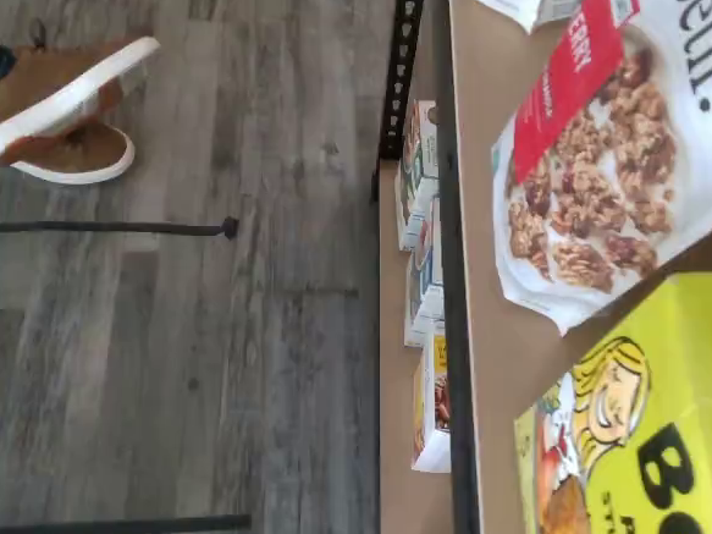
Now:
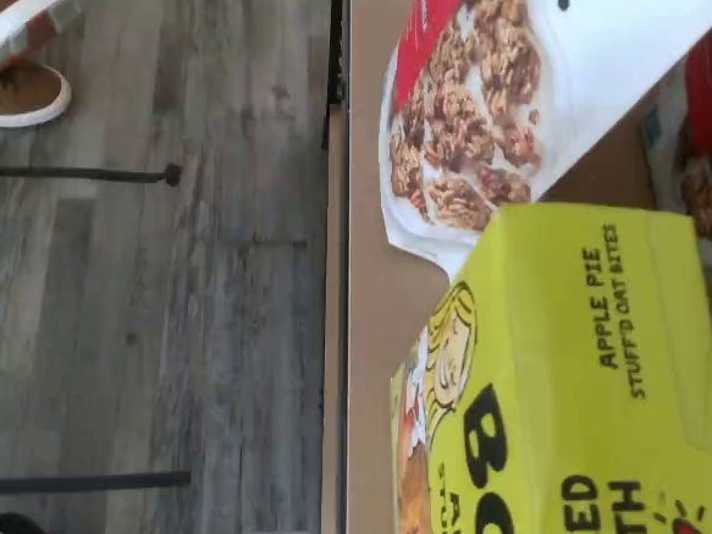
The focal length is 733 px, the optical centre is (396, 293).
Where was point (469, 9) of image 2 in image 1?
[603, 103]
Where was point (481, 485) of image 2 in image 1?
[665, 507]
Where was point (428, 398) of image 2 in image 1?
[580, 437]
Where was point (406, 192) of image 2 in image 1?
[526, 254]
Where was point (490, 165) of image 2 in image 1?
[619, 233]
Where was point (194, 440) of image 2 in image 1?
[254, 484]
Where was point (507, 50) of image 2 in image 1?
[643, 139]
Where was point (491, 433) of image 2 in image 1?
[675, 463]
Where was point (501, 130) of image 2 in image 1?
[633, 204]
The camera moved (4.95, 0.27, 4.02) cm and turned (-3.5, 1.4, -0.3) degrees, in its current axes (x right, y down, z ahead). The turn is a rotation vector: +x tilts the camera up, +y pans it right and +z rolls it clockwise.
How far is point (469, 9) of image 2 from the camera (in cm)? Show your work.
Same point in image 1: (603, 103)
Lens distortion: small
Corrected for the turn = (603, 103) rotated by (3.5, -1.4, 0.3) degrees = (588, 57)
Shift in x = 588 - 469 = 119 px
Pixels from centre = 588 - 396 = 192 px
Depth = (focal length × move right - pixels from centre × move ahead) / shift = (733 × 4.95 - 192 × 4.02) / 119 = (3628.35 - 771.84) / 119 = 2856.51 / 119 = 24.0 cm
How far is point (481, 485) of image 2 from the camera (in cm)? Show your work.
Same point in image 1: (665, 507)
Lens distortion: small
Corrected for the turn = (665, 507) rotated by (3.5, -1.4, 0.3) degrees = (640, 459)
Shift in x = 640 - 481 = 159 px
Pixels from centre = 640 - 396 = 244 px
Depth = (focal length × move right - pixels from centre × move ahead) / shift = (733 × 4.95 - 244 × 4.02) / 159 = (3628.35 - 980.88) / 159 = 2647.47 / 159 = 16.7 cm
